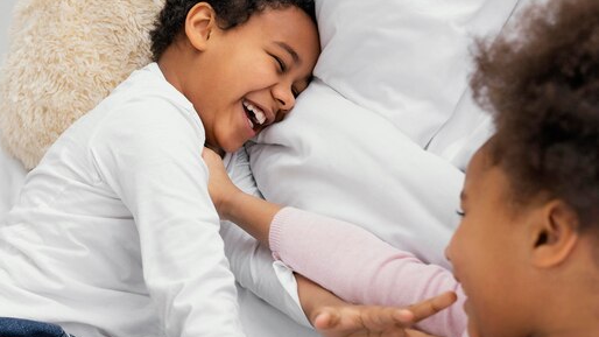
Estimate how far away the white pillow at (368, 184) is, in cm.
107.8
